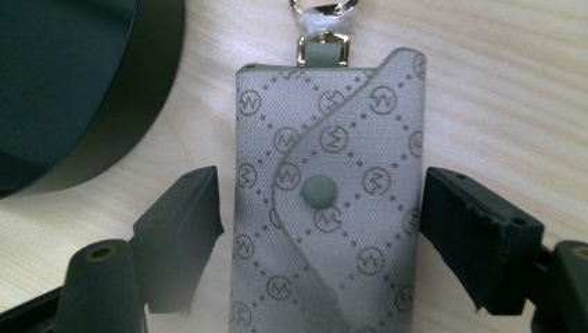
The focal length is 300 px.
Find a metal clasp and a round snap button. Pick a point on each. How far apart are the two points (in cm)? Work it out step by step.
Metal clasp: at (322, 14), depth ≈ 10.6 cm
Round snap button: at (319, 190), depth ≈ 9.0 cm
Gap across the image ≈ 6.1 cm
Depth gap = 10.6 - 9.0 = 1.6 cm
Total distance = sqrt(gap across the image^2 + depth gap^2) = sqrt(6.1^2 + 1.6^2) = 6.3 cm
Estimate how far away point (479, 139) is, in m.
0.11
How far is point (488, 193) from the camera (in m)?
0.07
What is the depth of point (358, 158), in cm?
9.1
